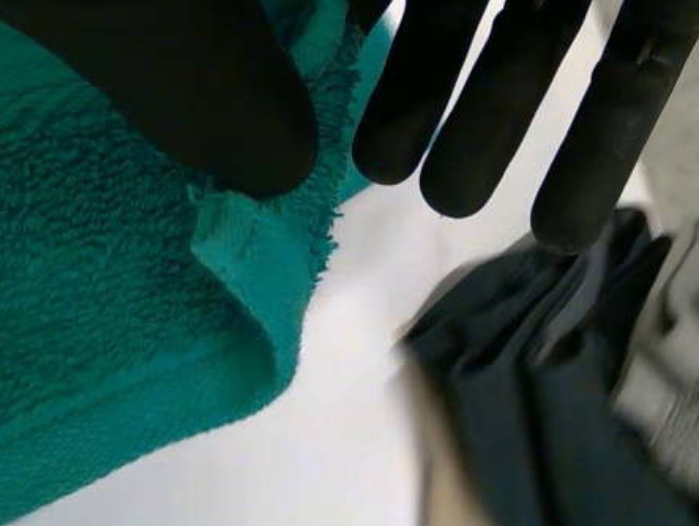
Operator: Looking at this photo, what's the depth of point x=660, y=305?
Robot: 250mm
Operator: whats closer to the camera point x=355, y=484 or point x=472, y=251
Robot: point x=355, y=484
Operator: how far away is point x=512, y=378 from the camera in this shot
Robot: 223mm
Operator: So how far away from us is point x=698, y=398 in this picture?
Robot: 220mm
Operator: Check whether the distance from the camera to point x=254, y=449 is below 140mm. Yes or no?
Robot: no
